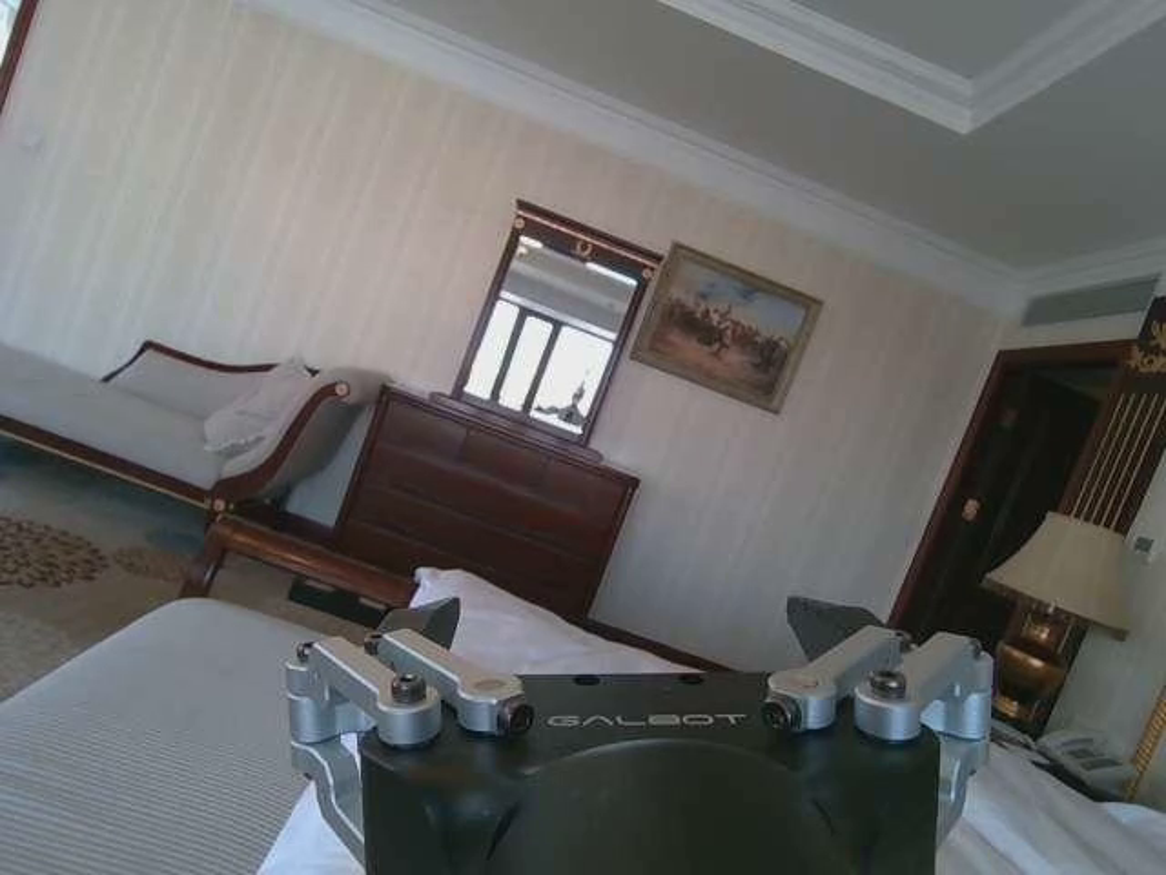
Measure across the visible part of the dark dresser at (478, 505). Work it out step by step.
Physical size ≈ 112.2 cm
Opposite edges: (358, 464), (610, 550)
Size in pixels = √((610 - 358)² + (550 - 464)²) = 266 px
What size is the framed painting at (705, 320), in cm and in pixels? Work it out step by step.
Physical size ≈ 79.5 cm
Opposite edges: (650, 299), (799, 357)
Size in pixels = √((799 - 650)² + (357 - 299)²) = 160 px
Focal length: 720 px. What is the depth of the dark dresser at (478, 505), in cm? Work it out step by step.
Depth = focal length × physical size / size in pixels = 720 × 112.2 / 266 = 303.7 cm
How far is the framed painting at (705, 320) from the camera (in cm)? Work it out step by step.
Depth = focal length × physical size / size in pixels = 720 × 79.5 / 160 = 357.8 cm
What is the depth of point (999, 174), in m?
2.739
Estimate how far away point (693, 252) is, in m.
3.464
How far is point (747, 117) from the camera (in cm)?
304.2
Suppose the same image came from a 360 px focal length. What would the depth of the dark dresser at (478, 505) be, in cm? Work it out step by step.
Depth = focal length × physical size / size in pixels = 360 × 112.2 / 266 = 151.8 cm
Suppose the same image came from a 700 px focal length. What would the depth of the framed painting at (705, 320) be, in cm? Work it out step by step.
Depth = focal length × physical size / size in pixels = 700 × 79.5 / 160 = 347.8 cm
